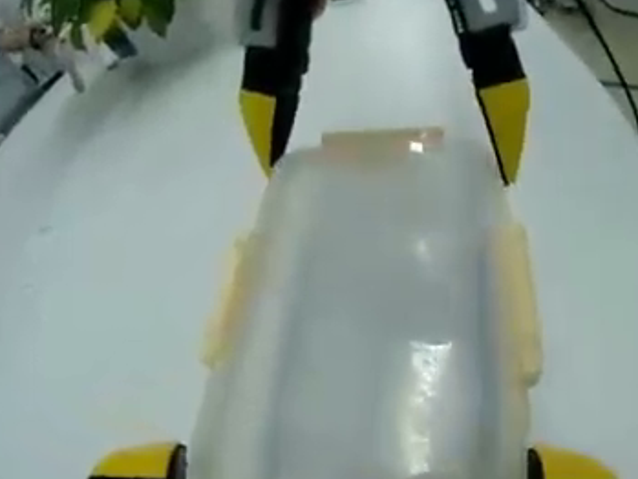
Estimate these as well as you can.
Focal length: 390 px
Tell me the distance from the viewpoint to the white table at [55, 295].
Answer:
Approximately 0.290 meters.
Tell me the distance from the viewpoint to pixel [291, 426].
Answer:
Approximately 0.124 meters.
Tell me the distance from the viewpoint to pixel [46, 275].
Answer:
Approximately 0.313 meters.
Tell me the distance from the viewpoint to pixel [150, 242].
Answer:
Approximately 0.292 meters.
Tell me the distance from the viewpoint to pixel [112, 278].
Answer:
Approximately 0.279 meters.
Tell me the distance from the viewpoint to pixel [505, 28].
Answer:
Approximately 0.120 meters.
